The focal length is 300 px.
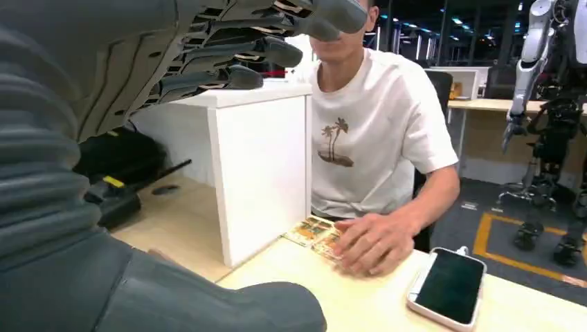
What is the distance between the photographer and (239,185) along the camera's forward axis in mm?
416

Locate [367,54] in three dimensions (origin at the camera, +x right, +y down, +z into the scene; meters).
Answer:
(0.191, -0.290, 0.766)

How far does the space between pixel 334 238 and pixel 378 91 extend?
0.406 meters

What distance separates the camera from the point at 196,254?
0.478m

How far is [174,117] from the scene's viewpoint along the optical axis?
0.746 metres

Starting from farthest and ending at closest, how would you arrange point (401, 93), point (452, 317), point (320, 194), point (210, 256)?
point (320, 194), point (401, 93), point (210, 256), point (452, 317)

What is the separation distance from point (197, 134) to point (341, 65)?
0.390 m

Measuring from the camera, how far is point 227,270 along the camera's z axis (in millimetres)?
439

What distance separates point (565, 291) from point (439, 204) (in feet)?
4.611

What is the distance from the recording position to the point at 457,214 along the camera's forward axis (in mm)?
2150

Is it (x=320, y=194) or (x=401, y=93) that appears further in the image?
(x=320, y=194)

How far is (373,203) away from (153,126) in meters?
0.641

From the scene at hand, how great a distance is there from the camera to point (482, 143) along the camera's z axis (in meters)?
2.592

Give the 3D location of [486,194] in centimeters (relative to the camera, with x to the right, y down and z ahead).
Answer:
(158.4, 21.8, 244.6)

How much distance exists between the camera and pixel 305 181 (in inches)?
21.32

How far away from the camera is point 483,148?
2.599 meters

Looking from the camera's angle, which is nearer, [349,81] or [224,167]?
[224,167]

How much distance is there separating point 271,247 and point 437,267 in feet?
0.812

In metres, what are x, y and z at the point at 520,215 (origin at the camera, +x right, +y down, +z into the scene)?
(1.612, 0.336, 2.113)

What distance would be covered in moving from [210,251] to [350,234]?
0.224m

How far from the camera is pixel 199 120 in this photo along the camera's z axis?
27.48 inches

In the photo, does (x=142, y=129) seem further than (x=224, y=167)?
Yes

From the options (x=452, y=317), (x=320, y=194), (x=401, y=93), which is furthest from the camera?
(x=320, y=194)
